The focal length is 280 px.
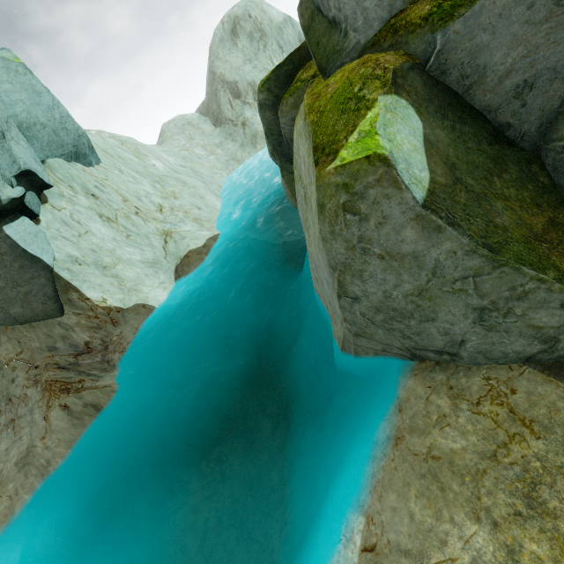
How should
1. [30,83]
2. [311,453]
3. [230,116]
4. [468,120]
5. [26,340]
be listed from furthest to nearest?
[230,116] > [30,83] > [26,340] > [311,453] > [468,120]

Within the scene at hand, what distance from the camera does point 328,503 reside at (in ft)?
23.4

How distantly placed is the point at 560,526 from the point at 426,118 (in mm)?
6429

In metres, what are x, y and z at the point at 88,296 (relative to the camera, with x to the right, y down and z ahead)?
(-10.48, 0.79, 15.28)

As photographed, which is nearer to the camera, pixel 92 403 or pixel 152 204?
pixel 92 403

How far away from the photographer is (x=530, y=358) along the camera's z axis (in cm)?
545

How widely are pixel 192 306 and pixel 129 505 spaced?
30.4ft

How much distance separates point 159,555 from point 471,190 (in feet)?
50.1

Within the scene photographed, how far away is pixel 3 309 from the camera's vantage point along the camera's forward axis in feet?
40.7

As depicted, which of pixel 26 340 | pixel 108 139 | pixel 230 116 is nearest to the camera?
pixel 26 340

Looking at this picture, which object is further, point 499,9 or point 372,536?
point 372,536

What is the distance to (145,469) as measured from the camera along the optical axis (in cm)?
1215

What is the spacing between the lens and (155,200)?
2067 centimetres

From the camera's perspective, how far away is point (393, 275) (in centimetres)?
524

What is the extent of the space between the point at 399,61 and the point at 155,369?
14.9 meters

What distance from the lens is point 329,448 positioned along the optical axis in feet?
30.1

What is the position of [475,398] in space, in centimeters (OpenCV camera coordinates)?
(382, 230, 556)

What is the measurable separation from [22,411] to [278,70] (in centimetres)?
1655

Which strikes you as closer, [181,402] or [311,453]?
[311,453]

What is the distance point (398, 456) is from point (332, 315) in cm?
368

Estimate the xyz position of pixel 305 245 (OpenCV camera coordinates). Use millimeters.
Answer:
(1985, -3108, 23969)

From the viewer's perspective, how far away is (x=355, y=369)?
853 cm

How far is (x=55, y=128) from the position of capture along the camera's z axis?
52.9 feet
